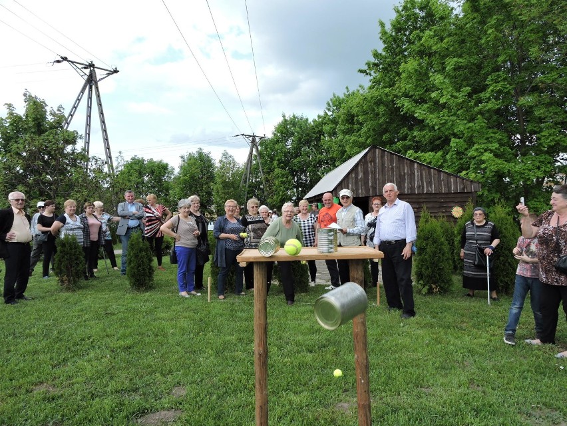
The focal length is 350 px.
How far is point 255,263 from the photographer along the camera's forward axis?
252 cm

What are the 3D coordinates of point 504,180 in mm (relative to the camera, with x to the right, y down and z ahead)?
(10275, -1514, 16266)

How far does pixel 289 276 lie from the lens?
20.6 feet

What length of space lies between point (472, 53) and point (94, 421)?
19337 mm

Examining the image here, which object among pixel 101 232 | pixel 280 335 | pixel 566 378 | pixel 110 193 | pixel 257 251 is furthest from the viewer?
pixel 110 193

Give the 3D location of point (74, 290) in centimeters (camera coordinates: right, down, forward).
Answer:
(-447, 165, 748)

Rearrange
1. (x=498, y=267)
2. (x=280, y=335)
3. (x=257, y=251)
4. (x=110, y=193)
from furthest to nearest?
(x=110, y=193) > (x=498, y=267) > (x=280, y=335) > (x=257, y=251)

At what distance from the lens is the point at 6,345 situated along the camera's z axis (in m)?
4.36

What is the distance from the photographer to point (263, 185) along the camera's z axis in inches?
1447

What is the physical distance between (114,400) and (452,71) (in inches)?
719

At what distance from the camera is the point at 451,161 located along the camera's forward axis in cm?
1703

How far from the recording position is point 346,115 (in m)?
25.8

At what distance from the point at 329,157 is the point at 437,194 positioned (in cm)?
2004

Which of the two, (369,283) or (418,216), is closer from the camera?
(369,283)

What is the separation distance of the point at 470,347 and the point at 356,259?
8.75 ft

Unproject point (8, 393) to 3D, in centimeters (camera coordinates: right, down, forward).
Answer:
(-248, 163, 317)

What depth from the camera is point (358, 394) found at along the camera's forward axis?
2330 millimetres

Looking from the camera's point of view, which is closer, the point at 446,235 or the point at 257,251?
the point at 257,251

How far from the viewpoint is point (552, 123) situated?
14.6 metres

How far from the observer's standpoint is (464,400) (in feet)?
9.78

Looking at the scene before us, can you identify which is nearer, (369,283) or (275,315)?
(275,315)

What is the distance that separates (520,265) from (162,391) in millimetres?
4348

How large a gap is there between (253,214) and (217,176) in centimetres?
3250
